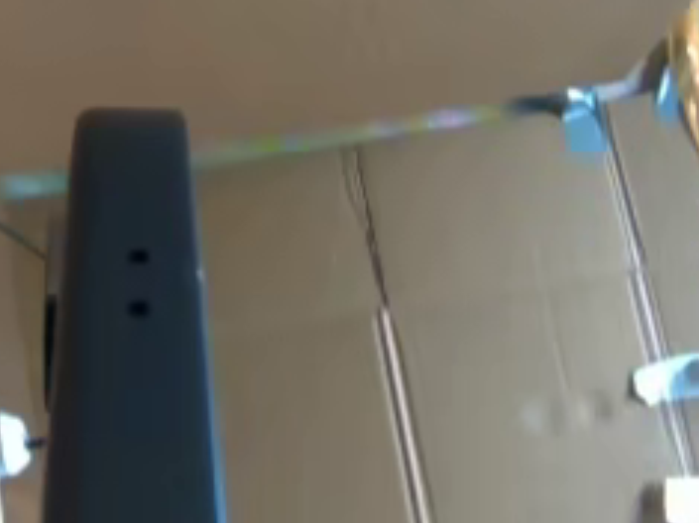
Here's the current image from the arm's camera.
<question>Could you estimate how far point 340,126 is from the camera, in feet? Reply in plain English.</question>
<answer>The camera is 4.0 feet from point 340,126.</answer>
<question>How far is point 307,438 from me, looking through this camera, in feet? Reply in plain English.</question>
<answer>Its depth is about 3.9 feet.</answer>
<question>Where along the depth axis is point 37,313, counting from the camera, in feet? Reply in plain English.</question>
<answer>It's roughly 4.0 feet from the lens.</answer>
<question>Camera distance of point 325,459, in feet? Reply in plain English.</question>
<answer>Its depth is about 3.9 feet.</answer>
<question>Give me the range from the camera to point 25,346. Measure in feet. Reply in plain English.</question>
<answer>Roughly 3.7 feet from the viewpoint.</answer>
<question>In the actual world, point 593,105 is how far from point 340,126, in feet? Reply in plain English.</question>
<answer>Straight line: 1.0 feet.</answer>
<question>Kindly provide the distance between point 25,346 and point 325,459. Measure in feet. Reply in plain English.</question>
<answer>approx 1.3 feet</answer>
